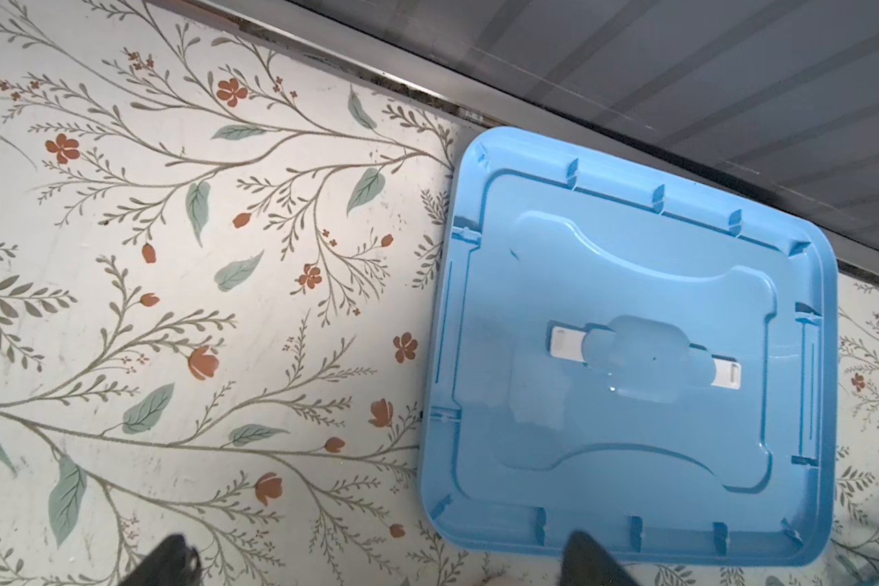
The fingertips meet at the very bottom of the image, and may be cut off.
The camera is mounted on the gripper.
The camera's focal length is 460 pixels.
<question>How far apart are the jaw tips and the blue lid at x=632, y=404 in mm?</question>
<answer>290</answer>
